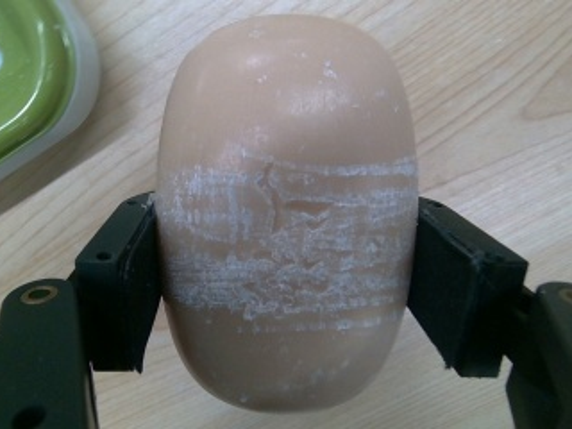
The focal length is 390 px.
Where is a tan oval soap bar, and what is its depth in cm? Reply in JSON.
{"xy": [288, 193], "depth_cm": 6.3}
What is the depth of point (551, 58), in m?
0.121
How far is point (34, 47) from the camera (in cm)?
9.1
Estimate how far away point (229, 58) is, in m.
0.065
